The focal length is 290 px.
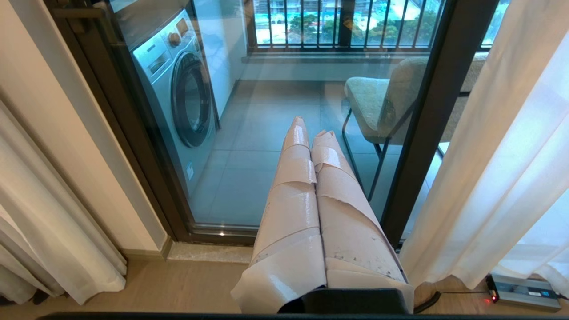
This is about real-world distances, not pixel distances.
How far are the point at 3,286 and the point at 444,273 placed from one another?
1769 mm

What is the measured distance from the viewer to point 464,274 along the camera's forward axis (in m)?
1.171

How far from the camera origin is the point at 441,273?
115.0cm

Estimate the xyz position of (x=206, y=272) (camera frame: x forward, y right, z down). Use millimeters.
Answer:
(1349, -371, 493)

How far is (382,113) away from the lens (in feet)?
2.864

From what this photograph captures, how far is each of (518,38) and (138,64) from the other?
3.011 ft

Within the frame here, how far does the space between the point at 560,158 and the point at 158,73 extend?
112.0 centimetres

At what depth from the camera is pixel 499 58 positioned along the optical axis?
0.582 meters

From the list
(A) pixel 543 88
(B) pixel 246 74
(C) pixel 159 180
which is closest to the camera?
(A) pixel 543 88

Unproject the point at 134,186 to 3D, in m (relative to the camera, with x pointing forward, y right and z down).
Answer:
(1.094, -0.581, 0.074)

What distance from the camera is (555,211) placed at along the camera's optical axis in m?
0.926

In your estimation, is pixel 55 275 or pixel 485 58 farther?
pixel 55 275

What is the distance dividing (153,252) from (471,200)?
4.328 feet

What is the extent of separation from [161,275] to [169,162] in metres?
0.621

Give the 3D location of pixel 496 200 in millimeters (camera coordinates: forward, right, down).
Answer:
(877, 651, 102)

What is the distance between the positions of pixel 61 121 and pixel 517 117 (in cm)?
120.0

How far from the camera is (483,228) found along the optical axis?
0.976 meters

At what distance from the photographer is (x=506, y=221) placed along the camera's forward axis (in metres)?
0.923

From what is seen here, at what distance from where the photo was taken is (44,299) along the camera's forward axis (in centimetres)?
127.2

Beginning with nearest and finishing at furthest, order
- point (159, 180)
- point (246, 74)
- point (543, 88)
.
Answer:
point (543, 88)
point (246, 74)
point (159, 180)

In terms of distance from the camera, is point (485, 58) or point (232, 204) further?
point (232, 204)

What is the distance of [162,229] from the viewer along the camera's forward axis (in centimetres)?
135.2
